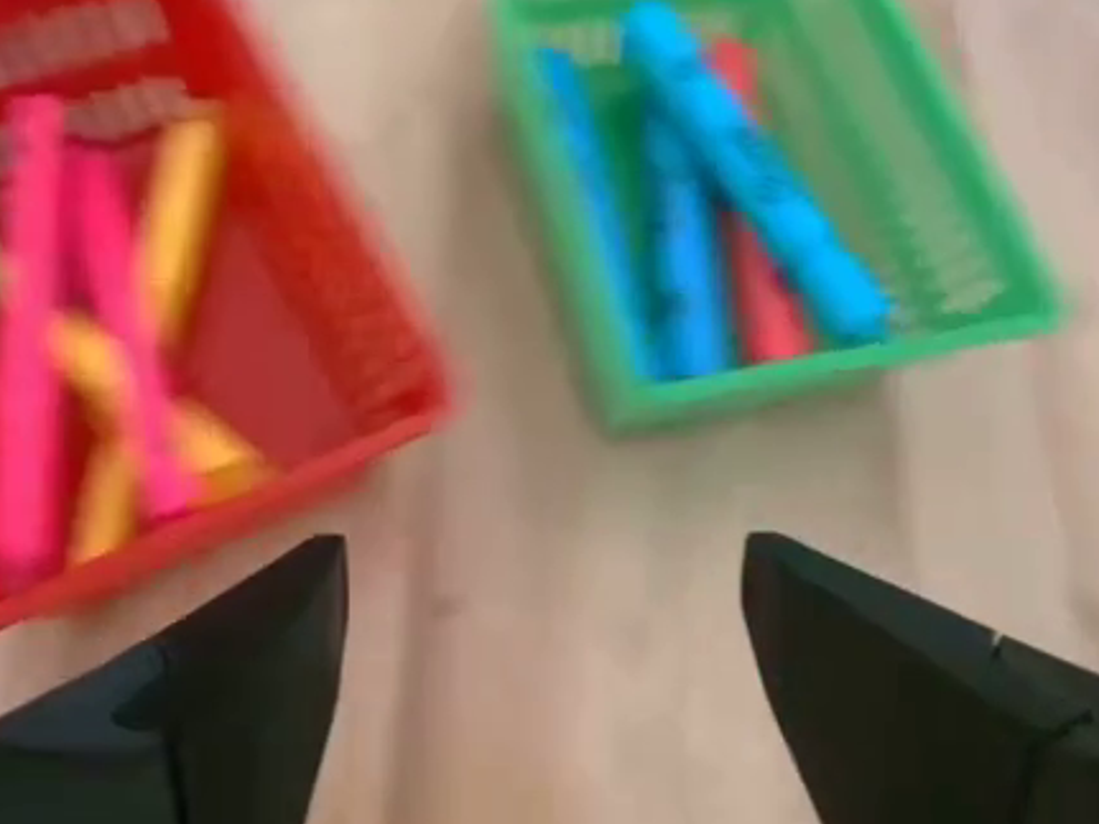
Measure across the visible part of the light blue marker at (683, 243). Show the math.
Physical span ≈ 1.7 cm
Edge pixels: (653, 246), (714, 242)
Apparent span = sqrt((714 - 653)^2 + (246 - 242)^2) = 61 px
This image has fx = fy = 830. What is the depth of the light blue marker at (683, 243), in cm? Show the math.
Distance = focal length * physical span / apparent span = 830 * 1.7 / 61 = 23.1 cm
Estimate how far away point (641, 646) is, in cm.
21.4
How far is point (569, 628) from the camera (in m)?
0.213
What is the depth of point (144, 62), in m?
0.227
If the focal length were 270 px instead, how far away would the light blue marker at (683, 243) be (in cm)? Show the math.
Distance = focal length * physical span / apparent span = 270 * 1.7 / 61 = 7.5 cm
